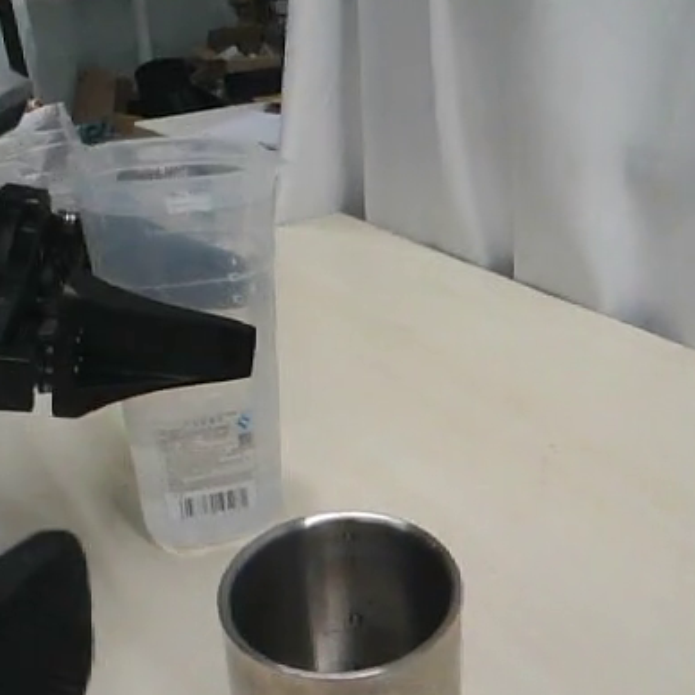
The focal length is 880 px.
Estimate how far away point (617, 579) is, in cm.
37.4
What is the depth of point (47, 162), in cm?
265.2
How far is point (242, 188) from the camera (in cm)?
32.8
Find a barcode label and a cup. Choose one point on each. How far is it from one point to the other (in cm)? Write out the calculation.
Barcode label: at (203, 504), depth: about 38.2 cm
Cup: at (341, 602), depth: about 29.9 cm
Offset in the image plane: about 6.5 cm
Depth offset = 38.2 - 29.9 = 8.3 cm
Distance = sqrt(offset in the image plane^2 + depth offset^2) = sqrt(6.5^2 + 8.3^2) = 10.5 cm
